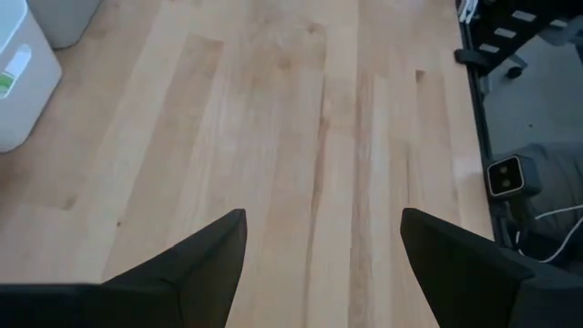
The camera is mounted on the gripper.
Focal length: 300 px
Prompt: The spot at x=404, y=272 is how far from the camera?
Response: 31.8 centimeters

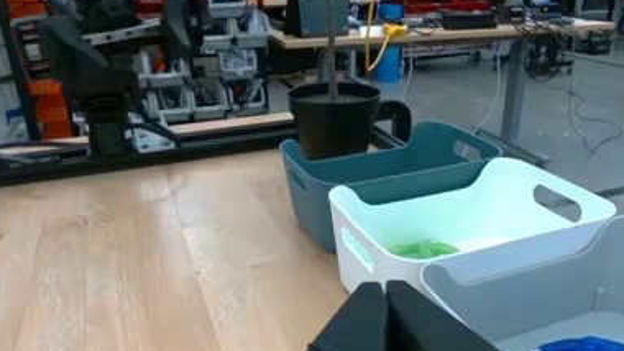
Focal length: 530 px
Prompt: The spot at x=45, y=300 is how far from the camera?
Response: 44.1 centimeters

